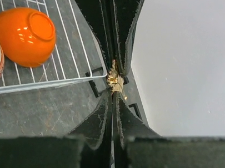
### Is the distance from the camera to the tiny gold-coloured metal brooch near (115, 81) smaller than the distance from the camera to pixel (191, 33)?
Yes.

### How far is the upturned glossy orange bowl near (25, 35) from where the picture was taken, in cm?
It's about 35.4 centimeters away.

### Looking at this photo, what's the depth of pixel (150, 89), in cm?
I'd estimate 77.0 centimeters.

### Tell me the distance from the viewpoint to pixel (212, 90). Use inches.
The depth is 25.8 inches.

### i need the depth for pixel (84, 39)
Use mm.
604 millimeters from the camera.

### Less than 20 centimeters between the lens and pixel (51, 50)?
No.

